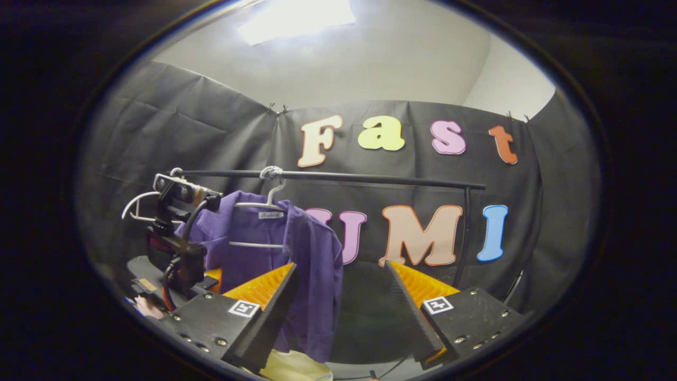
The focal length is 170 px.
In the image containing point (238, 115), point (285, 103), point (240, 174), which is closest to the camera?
point (240, 174)

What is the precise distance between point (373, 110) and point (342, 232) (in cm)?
81.5

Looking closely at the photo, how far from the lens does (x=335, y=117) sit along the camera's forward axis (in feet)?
3.122

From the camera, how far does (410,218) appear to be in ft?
2.094

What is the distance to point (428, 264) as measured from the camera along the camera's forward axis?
594 millimetres

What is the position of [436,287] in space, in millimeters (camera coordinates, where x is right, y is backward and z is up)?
(62, -80, -68)

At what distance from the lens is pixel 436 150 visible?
0.708 m

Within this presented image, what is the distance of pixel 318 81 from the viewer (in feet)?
3.675

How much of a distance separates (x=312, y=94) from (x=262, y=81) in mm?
633

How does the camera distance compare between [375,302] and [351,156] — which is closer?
[375,302]

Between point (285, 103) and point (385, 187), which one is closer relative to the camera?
point (385, 187)

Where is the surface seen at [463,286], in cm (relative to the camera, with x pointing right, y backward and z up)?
(56.2, -50.2, -47.3)

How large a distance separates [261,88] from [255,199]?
160.9 centimetres

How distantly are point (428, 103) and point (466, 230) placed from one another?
92.0 cm

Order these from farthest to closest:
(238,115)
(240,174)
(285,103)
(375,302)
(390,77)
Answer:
(285,103), (390,77), (238,115), (375,302), (240,174)

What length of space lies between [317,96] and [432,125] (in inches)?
36.69

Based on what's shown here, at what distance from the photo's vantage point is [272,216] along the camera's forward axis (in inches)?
13.71

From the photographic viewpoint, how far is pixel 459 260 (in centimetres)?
30.1

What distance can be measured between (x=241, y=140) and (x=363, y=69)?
112.4 cm

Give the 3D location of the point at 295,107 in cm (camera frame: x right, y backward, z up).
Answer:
(-37.6, -120.4, 84.1)

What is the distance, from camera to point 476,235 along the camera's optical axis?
0.552 meters

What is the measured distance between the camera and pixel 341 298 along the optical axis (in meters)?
0.668

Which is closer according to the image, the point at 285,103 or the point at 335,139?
the point at 335,139
